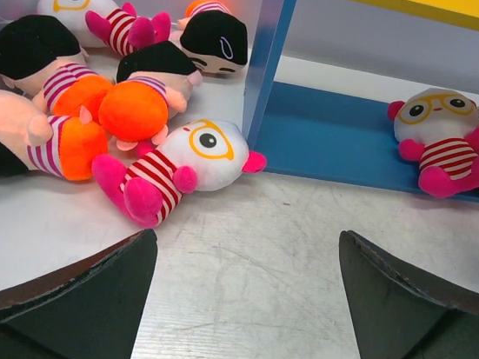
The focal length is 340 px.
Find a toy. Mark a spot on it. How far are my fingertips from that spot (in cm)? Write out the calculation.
Where the fingertips would meet: pixel (249, 237), depth ≈ 14.9 cm
Toy: pixel (203, 155), depth ≈ 39.9 cm
Forward = object depth - fingertip depth = 39.9 - 14.9 = 25.0 cm
Right of the fingertips ≈ -6.1 cm
Down from the fingertips ≈ -6.7 cm
Total distance = √(forward² + right² + down²) = √(25.0² + (-6.1)² + (-6.7)²) = 26.6 cm
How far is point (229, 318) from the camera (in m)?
0.387
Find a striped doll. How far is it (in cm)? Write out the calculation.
Pixel: (126, 32)
Opposite edges: (96, 35), (170, 19)
Span in the image = √((170 - 96)² + (35 - 19)²) = 76 px
Physical span ≈ 12.2 cm
Depth = focal length × physical span / span in the image = 340 × 12.2 / 76 = 54.6 cm
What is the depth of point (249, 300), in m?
0.403
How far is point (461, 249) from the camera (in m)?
0.509
